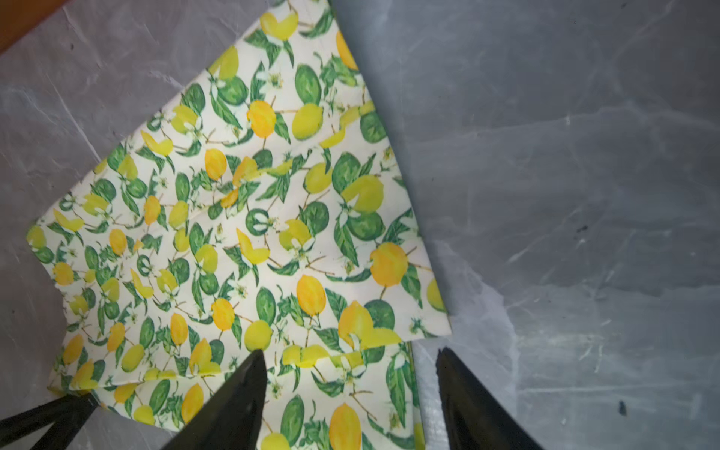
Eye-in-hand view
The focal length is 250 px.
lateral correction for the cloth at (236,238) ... 9cm left
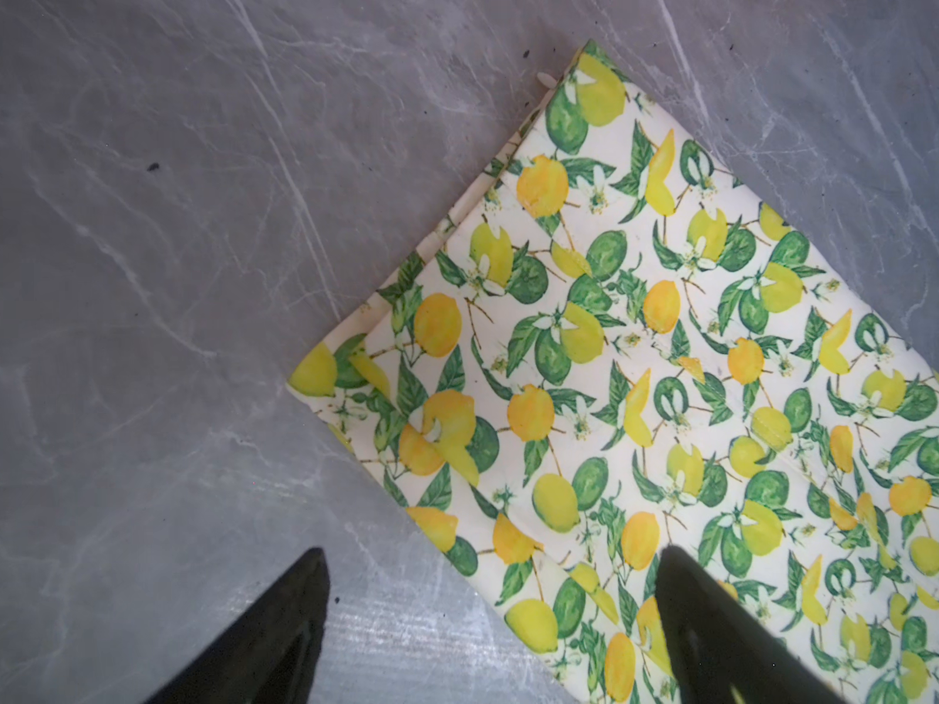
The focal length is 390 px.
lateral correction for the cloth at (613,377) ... 5cm right
